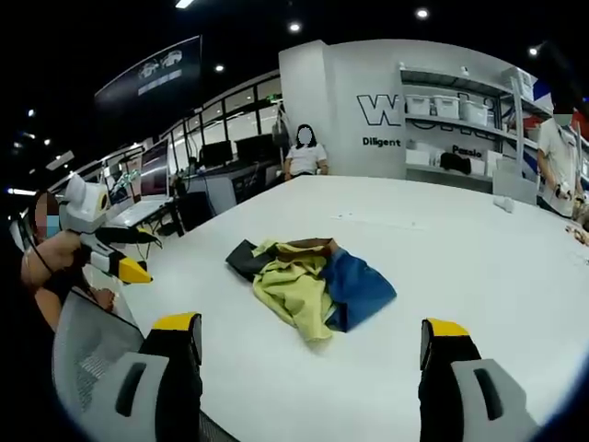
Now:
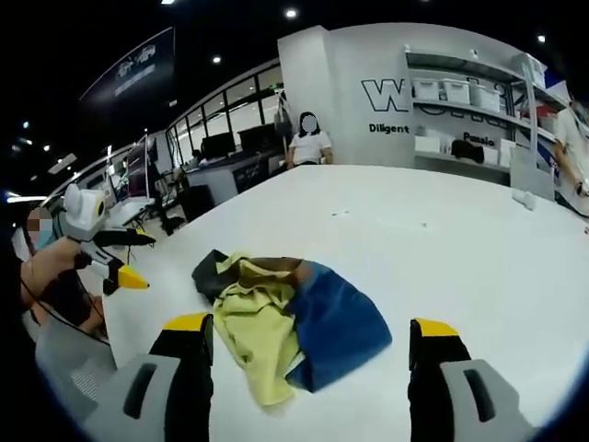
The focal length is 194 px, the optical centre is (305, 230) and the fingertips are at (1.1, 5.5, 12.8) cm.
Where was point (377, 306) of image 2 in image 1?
[382, 275]
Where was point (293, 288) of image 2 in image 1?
[325, 258]
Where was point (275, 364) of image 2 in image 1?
[319, 311]
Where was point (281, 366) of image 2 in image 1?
[321, 314]
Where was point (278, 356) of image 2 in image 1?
[320, 306]
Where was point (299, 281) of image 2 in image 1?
[332, 251]
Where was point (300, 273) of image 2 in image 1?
[332, 246]
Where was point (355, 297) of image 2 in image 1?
[366, 269]
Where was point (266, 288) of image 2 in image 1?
[302, 262]
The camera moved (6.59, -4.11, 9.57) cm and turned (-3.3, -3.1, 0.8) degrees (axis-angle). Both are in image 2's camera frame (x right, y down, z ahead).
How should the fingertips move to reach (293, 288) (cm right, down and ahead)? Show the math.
Match in image 1: (325, 258)
Lens distortion: small
With the camera's turn undone = (325, 258) rotated by (3.3, 3.1, -0.8) degrees = (336, 246)
Shift in x = 336 - 293 = 43 px
Pixels from centre = 336 - 305 = 31 px
Depth = (focal length * move right - pixels from centre * move ahead) / shift = (194 * 6.59 - 31 * 9.57) / 43 = (1278.46 - 296.67) / 43 = 981.79 / 43 = 22.8 cm
Right of the camera ~ -1.5 cm
Down from the camera ~ 7.1 cm
From the fingertips = (right, down, depth) - fingertips = (-1.5, 7.1, 22.8) - (1.1, 5.5, 12.8) = (-2.6, 1.6, 10.0) cm
Between the fingers? no
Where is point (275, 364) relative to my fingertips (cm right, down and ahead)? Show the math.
Match in image 1: (319, 311)
Lens distortion: too large to triangulate
Depth ~ 16.2 cm
Right of the camera ~ -3.0 cm
Down from the camera ~ 13.6 cm
From the fingertips = (right, down, depth) - fingertips = (-3.0, 13.6, 16.2) - (1.1, 5.5, 12.8) = (-4.1, 8.1, 3.4) cm
Between the fingers? no
